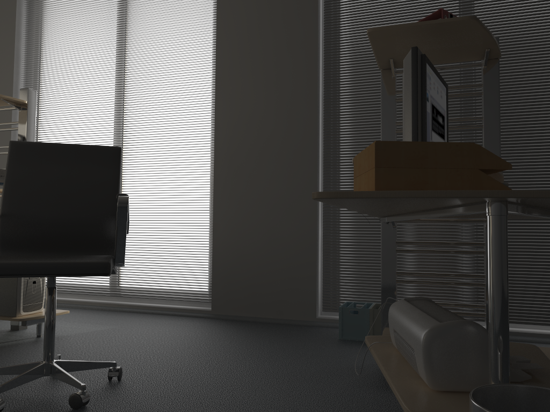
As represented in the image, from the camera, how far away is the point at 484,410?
0.75 meters

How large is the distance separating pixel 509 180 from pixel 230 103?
200cm

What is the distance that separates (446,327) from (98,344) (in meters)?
2.16

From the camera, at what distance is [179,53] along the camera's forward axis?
3.82 meters

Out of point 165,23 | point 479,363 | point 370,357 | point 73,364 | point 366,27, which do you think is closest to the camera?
point 479,363

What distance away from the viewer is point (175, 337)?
287cm

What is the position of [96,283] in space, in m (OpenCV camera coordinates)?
(-1.48, 0.64, 3.95)

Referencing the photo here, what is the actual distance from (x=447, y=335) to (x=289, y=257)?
2.30m

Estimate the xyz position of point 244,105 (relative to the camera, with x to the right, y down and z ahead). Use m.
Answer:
(-0.23, -0.75, 3.54)

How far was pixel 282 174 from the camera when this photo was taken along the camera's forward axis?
342 centimetres

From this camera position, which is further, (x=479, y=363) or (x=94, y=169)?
(x=94, y=169)

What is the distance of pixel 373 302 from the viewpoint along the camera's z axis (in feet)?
10.6

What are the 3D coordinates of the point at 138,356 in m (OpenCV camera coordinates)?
(-0.70, 0.77, 2.43)

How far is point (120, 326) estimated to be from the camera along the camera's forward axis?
10.4ft

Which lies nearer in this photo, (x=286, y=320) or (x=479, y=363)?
(x=479, y=363)

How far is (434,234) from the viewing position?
3.14 meters

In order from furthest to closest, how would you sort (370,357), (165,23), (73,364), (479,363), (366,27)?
(165,23) → (366,27) → (370,357) → (73,364) → (479,363)

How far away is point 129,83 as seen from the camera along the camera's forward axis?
13.1 ft

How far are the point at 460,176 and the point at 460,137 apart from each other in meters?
2.24

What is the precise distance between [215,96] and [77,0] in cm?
172

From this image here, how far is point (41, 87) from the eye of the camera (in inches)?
174

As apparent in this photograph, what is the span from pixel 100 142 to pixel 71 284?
1.27m

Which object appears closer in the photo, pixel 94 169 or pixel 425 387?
pixel 425 387
